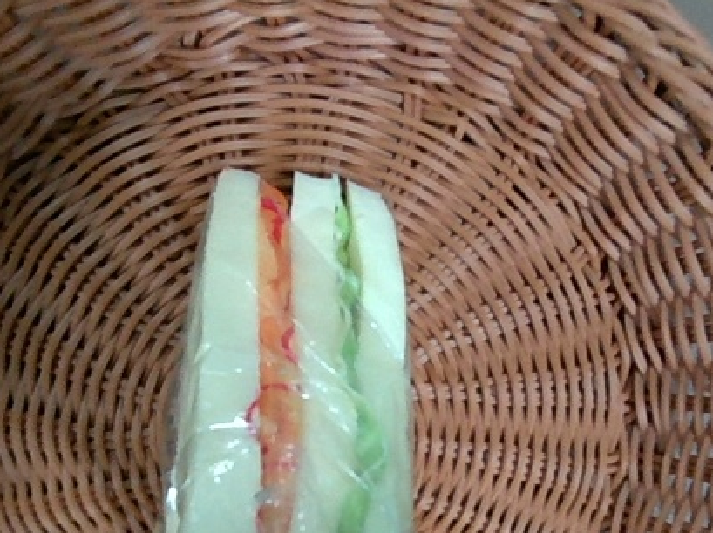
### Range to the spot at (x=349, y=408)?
0.140 metres.

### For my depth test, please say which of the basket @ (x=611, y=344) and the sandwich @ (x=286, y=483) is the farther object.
The basket.

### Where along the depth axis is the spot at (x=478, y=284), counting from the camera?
0.213 metres.

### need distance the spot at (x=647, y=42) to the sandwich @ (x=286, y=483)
0.138 metres.

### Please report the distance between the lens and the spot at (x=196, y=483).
0.125 metres.

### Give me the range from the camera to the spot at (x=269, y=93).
0.208 metres.

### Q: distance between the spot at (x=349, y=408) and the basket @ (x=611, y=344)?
0.114 metres.

